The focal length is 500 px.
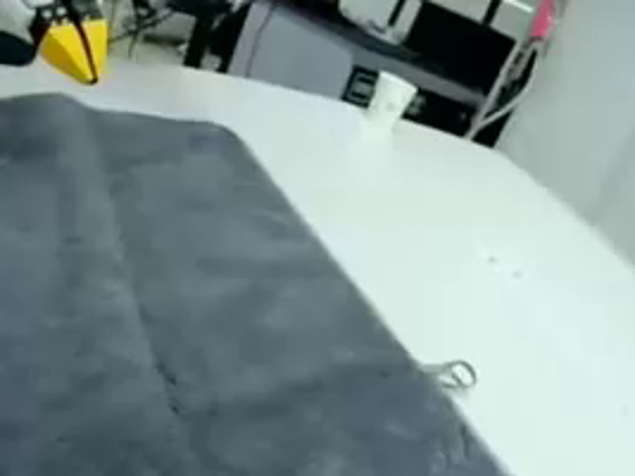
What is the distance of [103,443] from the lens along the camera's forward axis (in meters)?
0.182

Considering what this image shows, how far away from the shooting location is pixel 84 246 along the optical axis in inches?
11.18

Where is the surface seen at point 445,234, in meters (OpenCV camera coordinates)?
(0.143, -0.005, 0.551)

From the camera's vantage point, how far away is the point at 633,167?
2.366m

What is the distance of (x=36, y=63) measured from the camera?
54.8cm

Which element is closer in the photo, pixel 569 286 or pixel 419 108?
pixel 569 286

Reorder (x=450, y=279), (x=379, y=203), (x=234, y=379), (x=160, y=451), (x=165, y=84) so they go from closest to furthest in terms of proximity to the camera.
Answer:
(x=160, y=451) → (x=234, y=379) → (x=450, y=279) → (x=379, y=203) → (x=165, y=84)

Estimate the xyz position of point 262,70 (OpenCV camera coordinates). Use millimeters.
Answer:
(-303, -992, 2844)

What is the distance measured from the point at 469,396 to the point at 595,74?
2705 mm

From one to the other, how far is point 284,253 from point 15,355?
21.1cm

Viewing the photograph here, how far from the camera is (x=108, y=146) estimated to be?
0.406m

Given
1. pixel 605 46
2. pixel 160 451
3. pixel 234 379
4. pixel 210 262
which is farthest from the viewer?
pixel 605 46

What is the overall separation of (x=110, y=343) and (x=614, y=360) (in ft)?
1.649

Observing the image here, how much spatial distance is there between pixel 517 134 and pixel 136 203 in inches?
111.09

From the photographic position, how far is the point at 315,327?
12.27 inches

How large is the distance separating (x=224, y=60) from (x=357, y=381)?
3.297 m

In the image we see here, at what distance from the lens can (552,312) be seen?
19.80 inches

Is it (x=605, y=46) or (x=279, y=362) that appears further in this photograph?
(x=605, y=46)

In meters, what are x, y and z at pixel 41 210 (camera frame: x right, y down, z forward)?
(-0.180, -0.021, 0.296)

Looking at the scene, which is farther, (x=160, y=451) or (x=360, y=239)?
(x=360, y=239)

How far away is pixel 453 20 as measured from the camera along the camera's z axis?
3500mm

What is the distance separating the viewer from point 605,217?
250.7 cm

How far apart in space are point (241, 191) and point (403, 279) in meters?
0.155
